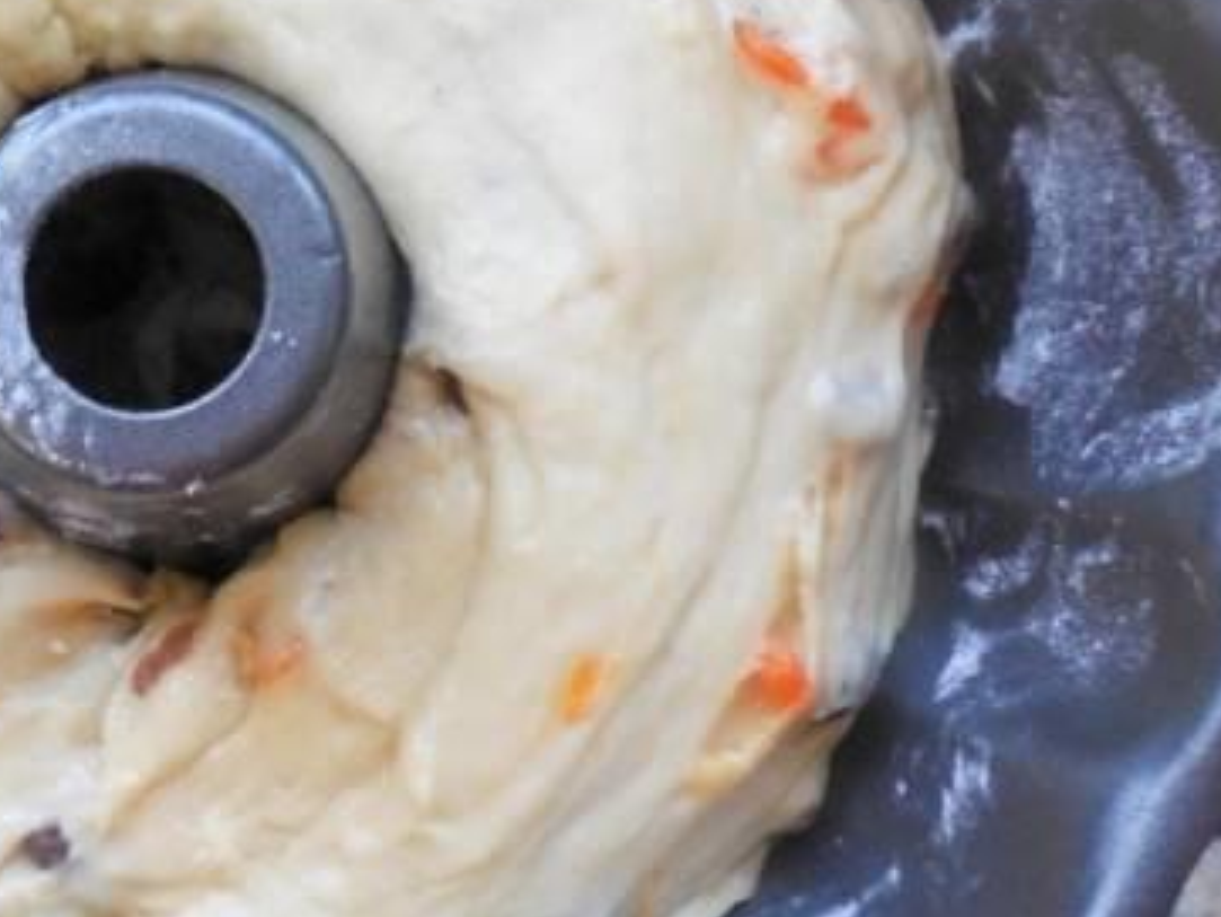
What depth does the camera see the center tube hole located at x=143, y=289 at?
0.552 m.

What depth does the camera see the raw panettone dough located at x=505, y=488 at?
0.511 m.

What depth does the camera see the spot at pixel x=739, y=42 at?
0.518 m.

